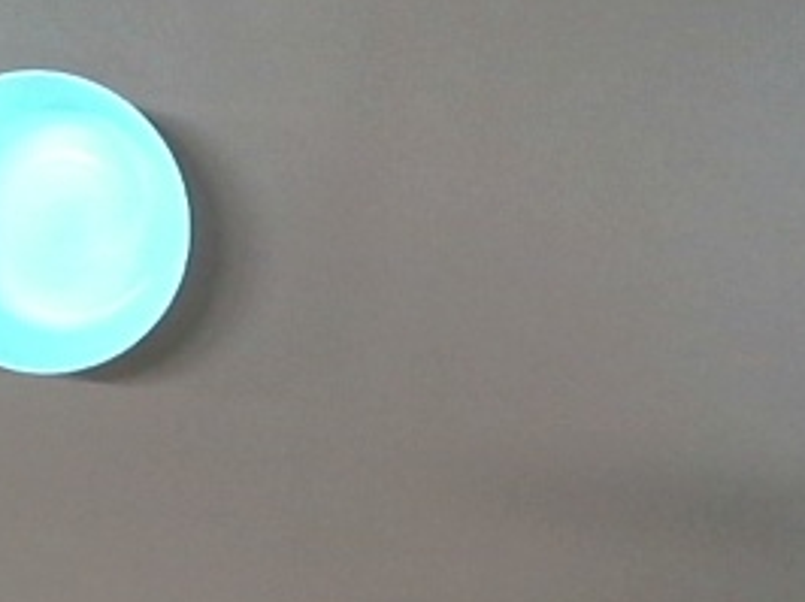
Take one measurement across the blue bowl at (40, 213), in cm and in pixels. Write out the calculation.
True span ≈ 12.2 cm
Opposite edges: (40, 71), (40, 373)
Apparent span = 373 - 71 = 302 px
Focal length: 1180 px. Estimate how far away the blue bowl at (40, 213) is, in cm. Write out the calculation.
Distance from the camera = focal length * true span / apparent span = 1180 * 12.2 / 302 = 47.7 cm
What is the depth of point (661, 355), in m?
0.511
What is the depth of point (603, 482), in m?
0.522
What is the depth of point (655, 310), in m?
0.507
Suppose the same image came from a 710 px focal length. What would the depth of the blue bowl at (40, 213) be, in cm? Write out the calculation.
Distance from the camera = focal length * true span / apparent span = 710 * 12.2 / 302 = 28.7 cm
